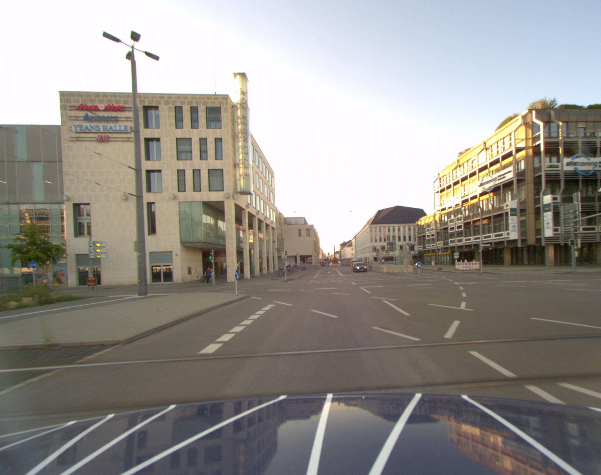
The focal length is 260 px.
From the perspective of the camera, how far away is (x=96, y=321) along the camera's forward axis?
26.2 feet

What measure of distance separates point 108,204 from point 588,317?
38280mm

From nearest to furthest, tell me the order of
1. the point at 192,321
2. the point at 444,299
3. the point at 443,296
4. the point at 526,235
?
the point at 192,321 < the point at 444,299 < the point at 443,296 < the point at 526,235

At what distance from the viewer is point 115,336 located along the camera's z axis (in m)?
6.36

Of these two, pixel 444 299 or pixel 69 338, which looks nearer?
pixel 69 338

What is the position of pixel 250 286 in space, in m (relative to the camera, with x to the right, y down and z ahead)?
(-4.05, 4.27, 22.54)

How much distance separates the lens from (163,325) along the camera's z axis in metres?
7.28

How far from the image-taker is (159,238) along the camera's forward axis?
102ft

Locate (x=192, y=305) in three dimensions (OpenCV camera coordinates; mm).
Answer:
(-4192, 2767, 10770)

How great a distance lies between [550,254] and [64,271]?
192 feet

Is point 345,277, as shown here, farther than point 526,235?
No

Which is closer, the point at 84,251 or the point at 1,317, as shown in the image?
the point at 1,317

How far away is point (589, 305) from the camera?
7104 millimetres

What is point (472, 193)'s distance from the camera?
41432 millimetres

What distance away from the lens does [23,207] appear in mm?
32537

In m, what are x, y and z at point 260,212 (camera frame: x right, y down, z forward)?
(-5.96, -3.75, 43.79)

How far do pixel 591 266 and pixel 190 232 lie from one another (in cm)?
4795

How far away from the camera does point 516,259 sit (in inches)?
1608

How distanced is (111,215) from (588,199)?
192 feet

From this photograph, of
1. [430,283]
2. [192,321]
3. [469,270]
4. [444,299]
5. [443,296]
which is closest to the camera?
[192,321]

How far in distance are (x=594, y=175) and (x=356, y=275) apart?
3309 centimetres

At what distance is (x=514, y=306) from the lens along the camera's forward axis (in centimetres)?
757

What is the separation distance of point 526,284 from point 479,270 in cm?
1724
